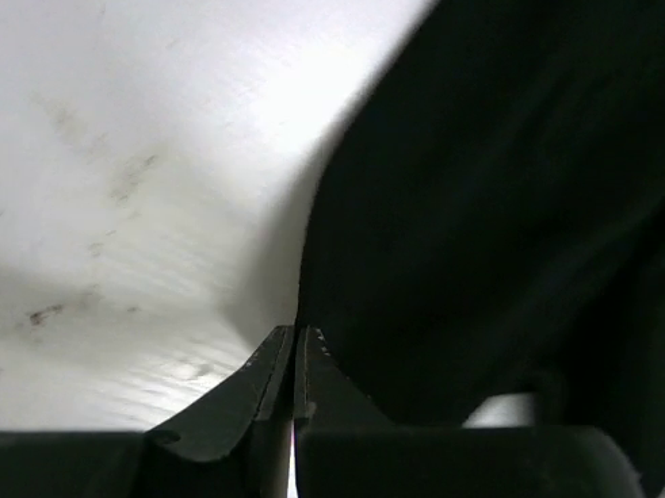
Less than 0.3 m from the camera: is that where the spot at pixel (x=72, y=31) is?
Yes
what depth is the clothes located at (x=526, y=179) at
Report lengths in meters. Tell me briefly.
It's about 0.205 m away.
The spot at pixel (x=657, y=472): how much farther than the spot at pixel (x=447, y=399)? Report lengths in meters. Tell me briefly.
It's 0.054 m farther away.
